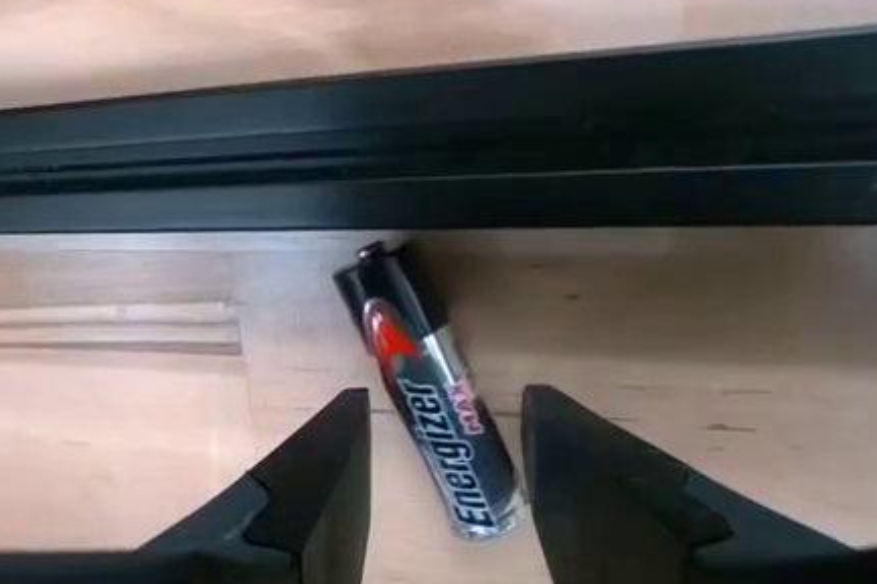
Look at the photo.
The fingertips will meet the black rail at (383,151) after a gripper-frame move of 1.2 cm left, 4.5 cm up and 1.1 cm back.
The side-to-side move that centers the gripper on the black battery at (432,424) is 0.5 cm left.
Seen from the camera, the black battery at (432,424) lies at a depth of 9.4 cm.
